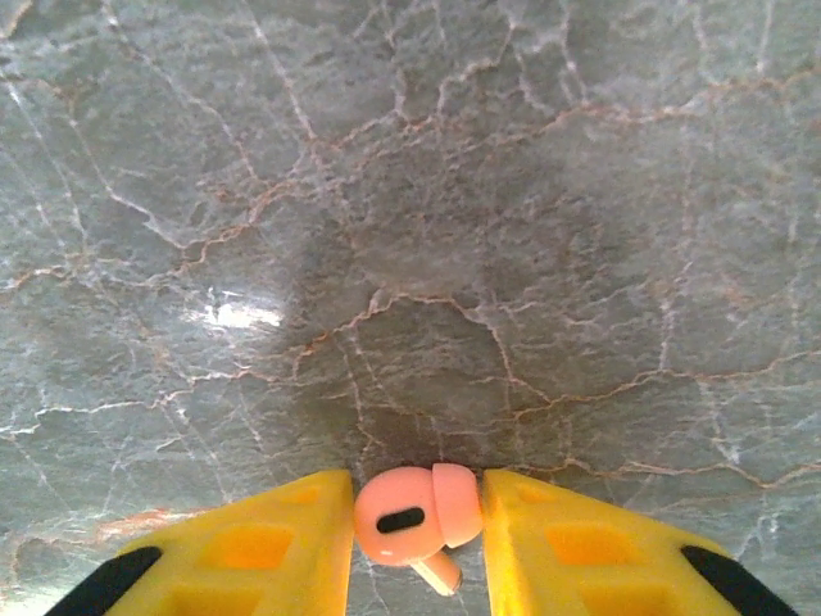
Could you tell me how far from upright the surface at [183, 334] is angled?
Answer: 90°
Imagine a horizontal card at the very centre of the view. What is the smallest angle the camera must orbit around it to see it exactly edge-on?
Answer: 62°
